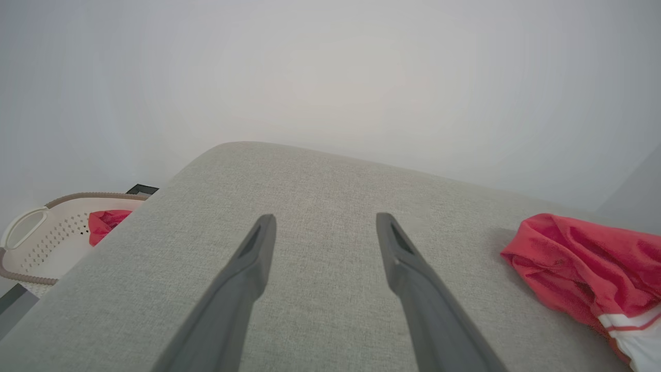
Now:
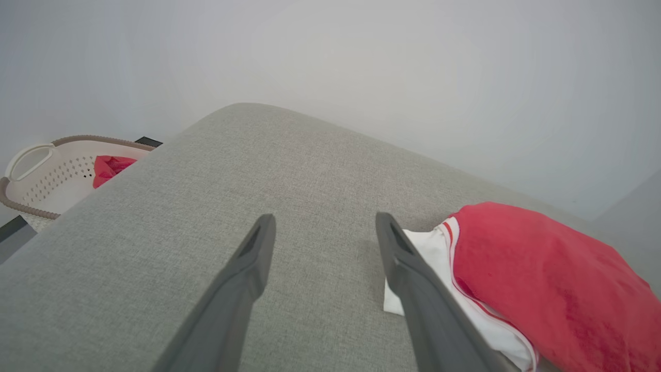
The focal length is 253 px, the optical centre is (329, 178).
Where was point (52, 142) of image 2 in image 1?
[46, 205]
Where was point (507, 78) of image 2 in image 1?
[487, 79]
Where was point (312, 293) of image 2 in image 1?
[304, 349]
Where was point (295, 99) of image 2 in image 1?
[280, 129]
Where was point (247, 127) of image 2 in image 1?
[229, 170]
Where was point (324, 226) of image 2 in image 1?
[313, 269]
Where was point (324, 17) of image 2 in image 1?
[296, 47]
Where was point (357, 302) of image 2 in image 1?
[353, 351]
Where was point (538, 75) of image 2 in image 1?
[517, 72]
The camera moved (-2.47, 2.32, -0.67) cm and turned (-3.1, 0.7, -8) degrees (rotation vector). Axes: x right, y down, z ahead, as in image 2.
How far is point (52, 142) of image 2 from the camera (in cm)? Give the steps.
Same point in image 1: (46, 205)
Lens distortion: too large to triangulate
Estimated depth ≈ 50.8 cm
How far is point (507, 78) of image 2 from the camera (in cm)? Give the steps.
Same point in image 1: (487, 79)
Lens distortion: small
Corrected for the turn = (487, 79) rotated by (3.1, -0.7, 8) degrees = (499, 87)
Shift in y = 87 − 78 = 9 px, too small to triangulate
Estimated depth ≈ 51.9 cm
